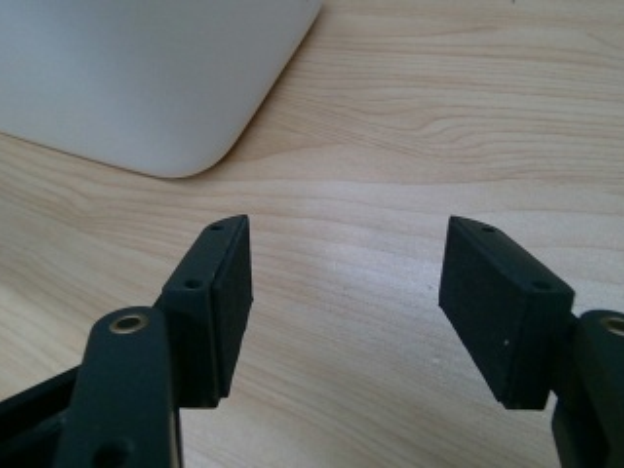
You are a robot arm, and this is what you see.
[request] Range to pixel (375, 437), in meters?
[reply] 0.149
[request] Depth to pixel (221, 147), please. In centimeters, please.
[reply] 21.0
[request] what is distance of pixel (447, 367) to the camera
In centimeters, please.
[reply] 15.5
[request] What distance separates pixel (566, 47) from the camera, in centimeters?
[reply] 21.6
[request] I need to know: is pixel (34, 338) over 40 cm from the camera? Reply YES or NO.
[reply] NO
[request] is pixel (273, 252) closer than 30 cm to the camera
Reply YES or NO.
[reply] YES
